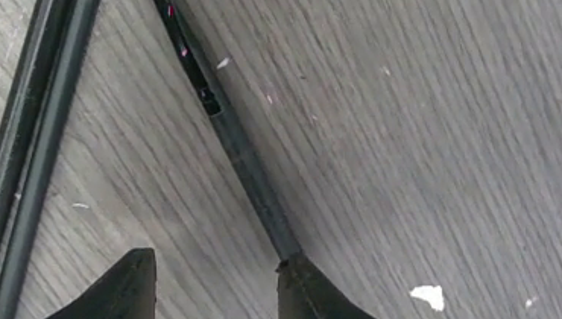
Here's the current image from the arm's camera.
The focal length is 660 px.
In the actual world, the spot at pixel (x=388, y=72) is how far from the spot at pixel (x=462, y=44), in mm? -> I get 17mm.
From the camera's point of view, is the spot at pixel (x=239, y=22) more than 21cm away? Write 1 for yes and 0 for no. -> 0
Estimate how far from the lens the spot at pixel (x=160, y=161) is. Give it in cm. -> Looks like 15.6cm.
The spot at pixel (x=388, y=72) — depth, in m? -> Its depth is about 0.153m.
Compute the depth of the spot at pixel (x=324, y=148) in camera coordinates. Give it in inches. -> Roughly 6.2in from the viewpoint.
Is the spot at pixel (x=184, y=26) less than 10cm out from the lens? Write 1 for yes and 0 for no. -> 0
